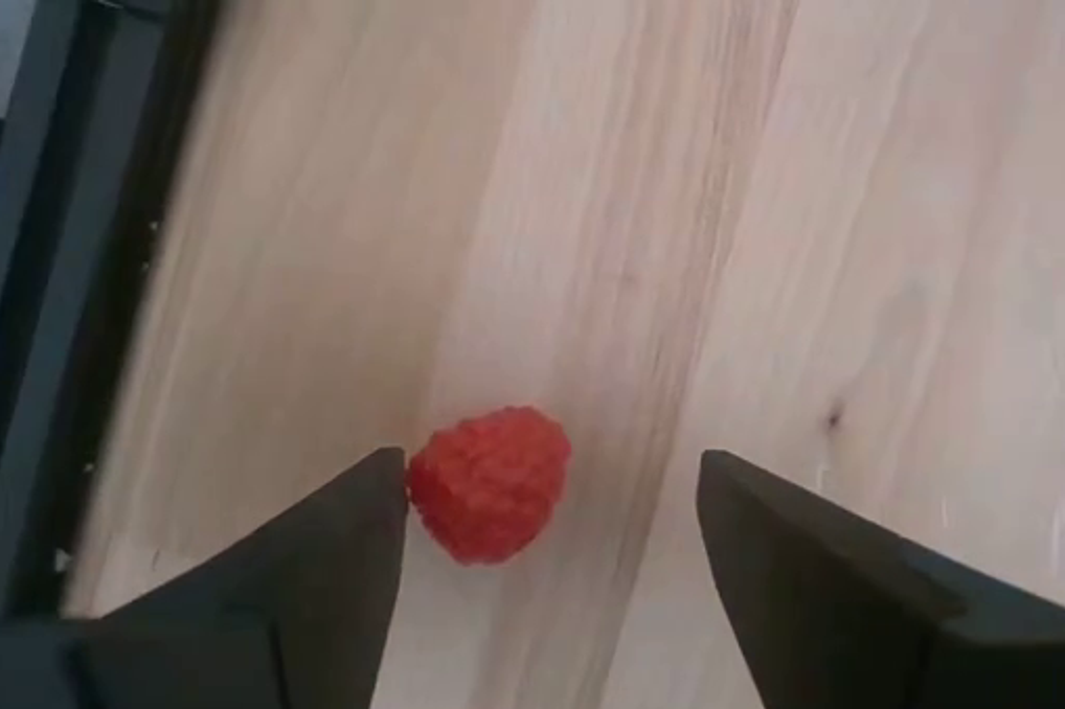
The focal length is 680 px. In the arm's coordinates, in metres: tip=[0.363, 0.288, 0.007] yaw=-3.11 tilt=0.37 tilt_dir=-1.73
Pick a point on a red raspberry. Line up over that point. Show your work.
Red raspberry: at (490, 482)
Going straight down, the gripper lands at: (563, 484)
Gap right in the picture ≈ -0.012 m
Gap up in the picture ≈ 0.000 m
Picture right, in the arm's axes = (cos(yaw), sin(yaw)) = (cos(-3.11), sin(-3.11)) = (-1.000, -0.032)
Picture up, in the arm's axes = (-sin(yaw), cos(yaw)) = (0.032, -1.000)
Move = gap right * picture right + gap up * picture up = -0.012 * (-1.000, -0.032) + 0.000 * (0.032, -1.000) = (0.012, 0.000) m
New position = tip + move = (0.363, 0.288) + (0.012, 0.000) = (0.375, 0.288) m
Distance to move = sqrt(0.012^2 + 0.000^2) = 0.012 m
Lined up to begin with (within 0.02 m)? 0.012 < 0.02, so yes
